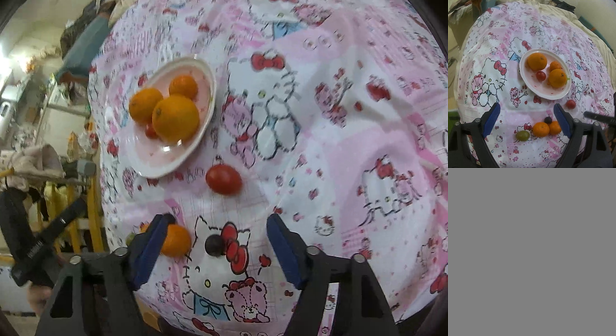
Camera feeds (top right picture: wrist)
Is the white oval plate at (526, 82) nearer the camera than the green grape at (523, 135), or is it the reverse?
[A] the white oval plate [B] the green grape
[B] the green grape
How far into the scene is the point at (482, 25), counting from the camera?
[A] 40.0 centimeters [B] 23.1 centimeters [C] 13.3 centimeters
[B] 23.1 centimeters
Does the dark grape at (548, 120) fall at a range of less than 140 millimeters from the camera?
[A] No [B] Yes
[A] No
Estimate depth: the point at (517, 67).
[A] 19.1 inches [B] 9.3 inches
[B] 9.3 inches
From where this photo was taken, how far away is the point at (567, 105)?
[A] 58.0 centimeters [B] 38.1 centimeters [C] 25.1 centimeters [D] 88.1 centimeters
[C] 25.1 centimeters
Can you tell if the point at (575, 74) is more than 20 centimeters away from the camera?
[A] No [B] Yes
[B] Yes
